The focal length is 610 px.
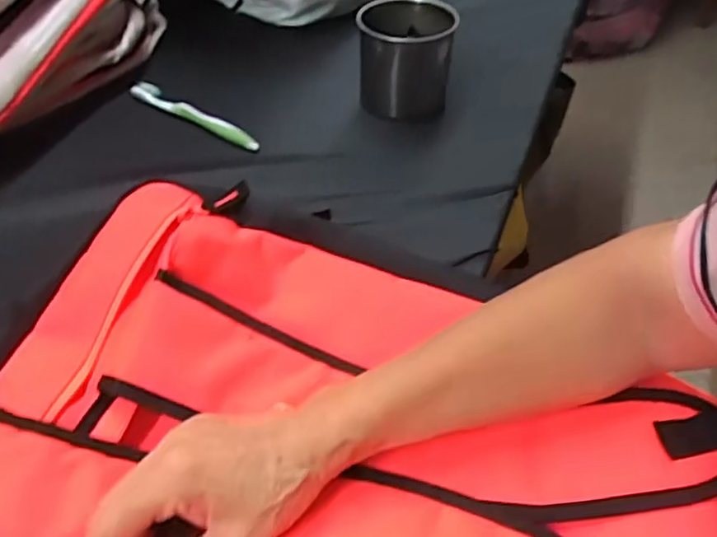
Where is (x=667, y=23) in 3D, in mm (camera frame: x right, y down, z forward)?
(1156, -916, 2288)

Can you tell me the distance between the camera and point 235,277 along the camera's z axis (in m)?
0.436

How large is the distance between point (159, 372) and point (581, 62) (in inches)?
78.82

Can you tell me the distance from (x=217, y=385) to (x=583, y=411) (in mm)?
228

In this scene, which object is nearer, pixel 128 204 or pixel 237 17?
pixel 128 204

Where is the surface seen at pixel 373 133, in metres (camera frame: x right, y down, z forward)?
(0.019, -0.165, 0.751)

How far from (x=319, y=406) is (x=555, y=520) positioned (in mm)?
148

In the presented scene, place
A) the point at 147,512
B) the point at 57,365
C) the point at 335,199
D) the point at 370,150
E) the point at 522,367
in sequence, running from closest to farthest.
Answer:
the point at 147,512 < the point at 522,367 < the point at 57,365 < the point at 335,199 < the point at 370,150

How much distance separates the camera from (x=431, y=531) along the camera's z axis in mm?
334

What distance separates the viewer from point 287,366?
39.9 centimetres

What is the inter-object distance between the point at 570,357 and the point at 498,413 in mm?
52

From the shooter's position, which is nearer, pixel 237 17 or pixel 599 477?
pixel 599 477

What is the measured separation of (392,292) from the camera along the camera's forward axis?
0.451 metres

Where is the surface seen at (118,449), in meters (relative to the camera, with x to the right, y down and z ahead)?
(-0.142, 0.107, 0.361)

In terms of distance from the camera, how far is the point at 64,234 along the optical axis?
538mm

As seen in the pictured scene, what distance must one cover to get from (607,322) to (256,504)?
0.693 ft

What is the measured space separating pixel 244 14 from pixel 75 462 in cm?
66.0

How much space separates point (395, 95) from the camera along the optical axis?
66.3 cm

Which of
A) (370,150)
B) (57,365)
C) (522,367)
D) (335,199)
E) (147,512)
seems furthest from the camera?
(370,150)

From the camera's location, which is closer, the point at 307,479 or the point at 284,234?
the point at 307,479

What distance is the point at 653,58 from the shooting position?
7.350 feet

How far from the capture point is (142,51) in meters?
0.716

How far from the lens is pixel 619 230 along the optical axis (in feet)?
7.063
